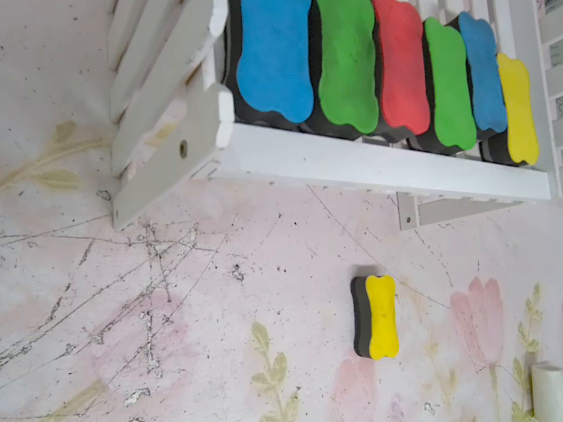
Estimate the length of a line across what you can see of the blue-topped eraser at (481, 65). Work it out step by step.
Actual span ≈ 7.0 cm
Edges: (473, 18), (494, 133)
Span in the image = sqrt((494 - 473)^2 + (133 - 18)^2) = 117 px
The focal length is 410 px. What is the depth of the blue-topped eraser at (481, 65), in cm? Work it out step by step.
Distance = focal length * actual span / span in the image = 410 * 7.0 / 117 = 24.5 cm
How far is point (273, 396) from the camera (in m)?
0.326
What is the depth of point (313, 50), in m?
0.187
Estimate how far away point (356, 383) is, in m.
0.372
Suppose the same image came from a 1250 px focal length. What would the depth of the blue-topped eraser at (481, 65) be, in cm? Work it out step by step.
Distance = focal length * actual span / span in the image = 1250 * 7.0 / 117 = 74.8 cm
